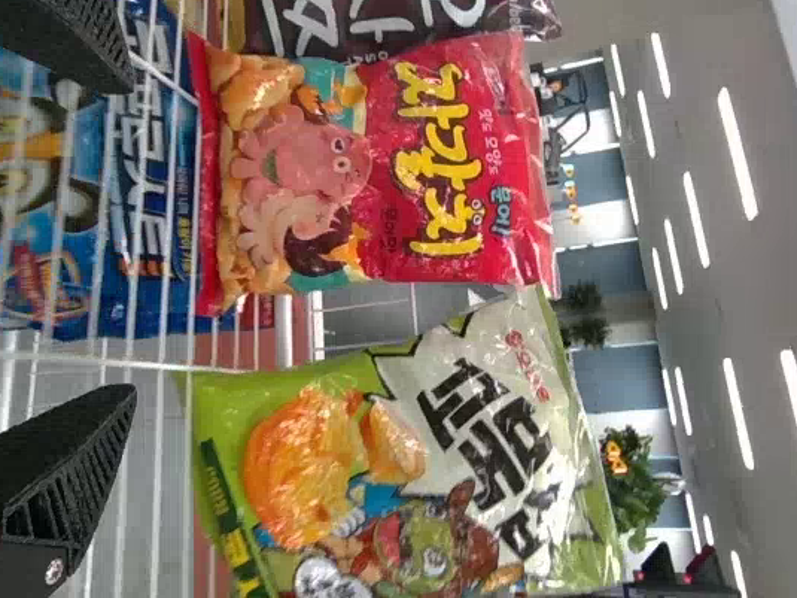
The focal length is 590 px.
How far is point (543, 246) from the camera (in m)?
0.352
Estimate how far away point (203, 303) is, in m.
0.348
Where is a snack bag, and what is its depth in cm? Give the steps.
Location: (428, 467)
Opposite edges: (209, 530), (588, 431)
Size in pixels = √((588 − 209)² + (530 − 431)²) = 392 px
Actual size ≈ 21.1 cm
Depth = focal length × actual size ÷ size in pixels = 590 × 21.1 ÷ 392 = 31.8 cm
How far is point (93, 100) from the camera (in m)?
0.380
